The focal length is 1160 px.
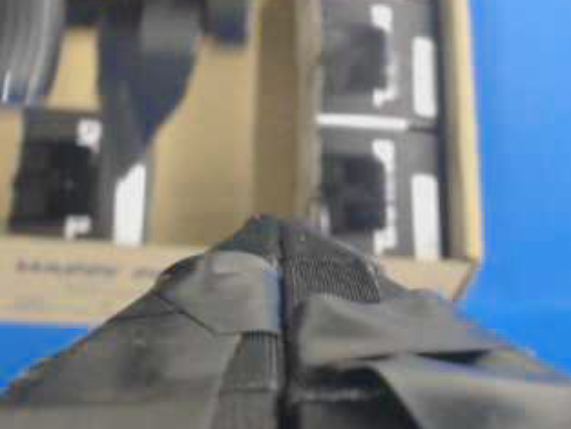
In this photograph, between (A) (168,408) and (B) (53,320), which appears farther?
(B) (53,320)

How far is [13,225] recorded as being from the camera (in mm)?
446

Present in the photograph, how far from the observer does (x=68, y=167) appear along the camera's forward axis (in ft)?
1.516

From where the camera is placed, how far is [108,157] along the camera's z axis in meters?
0.464

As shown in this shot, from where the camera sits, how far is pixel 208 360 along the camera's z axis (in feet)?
0.350

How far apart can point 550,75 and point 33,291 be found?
25.8 cm

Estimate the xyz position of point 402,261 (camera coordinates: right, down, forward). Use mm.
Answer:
(40, 16, 395)

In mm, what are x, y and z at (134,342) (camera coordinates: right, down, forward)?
(-14, 12, 111)

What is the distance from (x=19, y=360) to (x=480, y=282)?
0.185 meters

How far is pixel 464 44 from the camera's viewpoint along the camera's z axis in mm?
440

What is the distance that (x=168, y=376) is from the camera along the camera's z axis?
0.103 m

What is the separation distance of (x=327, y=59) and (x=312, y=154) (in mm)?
40

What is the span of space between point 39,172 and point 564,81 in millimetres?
241

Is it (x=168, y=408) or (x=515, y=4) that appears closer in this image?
(x=168, y=408)

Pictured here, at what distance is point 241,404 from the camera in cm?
10.0

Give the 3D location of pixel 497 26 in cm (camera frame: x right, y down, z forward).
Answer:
(9.9, -8.8, 54.1)

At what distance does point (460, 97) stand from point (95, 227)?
14.8 centimetres

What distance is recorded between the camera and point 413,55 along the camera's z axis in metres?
0.452

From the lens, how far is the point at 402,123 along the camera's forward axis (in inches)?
17.12

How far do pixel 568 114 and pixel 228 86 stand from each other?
6.05 inches
